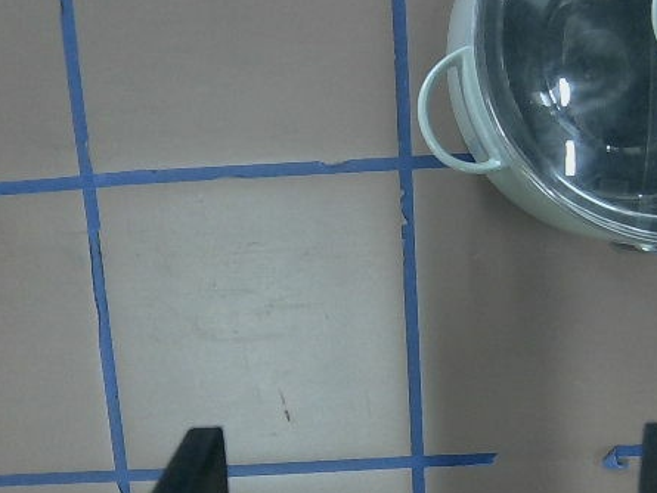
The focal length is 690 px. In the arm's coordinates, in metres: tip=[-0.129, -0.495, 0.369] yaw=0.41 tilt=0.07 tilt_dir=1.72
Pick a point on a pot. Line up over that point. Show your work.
Pot: at (644, 74)
Going straight down, the gripper lands at: (400, 256)
Error right in the picture ≈ 0.164 m
Error up in the picture ≈ 0.126 m
Picture right, in the arm's axes = (cos(yaw), sin(yaw)) = (cos(0.41), sin(0.41)) = (0.917, 0.399)
Picture up, in the arm's axes = (-sin(yaw), cos(yaw)) = (-0.399, 0.917)
Move = error right × picture right + error up × picture up = 0.164 × (0.917, 0.399) + 0.126 × (-0.399, 0.917) = (0.100, 0.181) m
New position = tip + move = (-0.129, -0.495) + (0.100, 0.181) = (-0.029, -0.314) m
Length of the move = √(0.100² + 0.181²) = 0.207 m
Lined up already (within 0.02 m)? 0.207 ≥ 0.02, so no
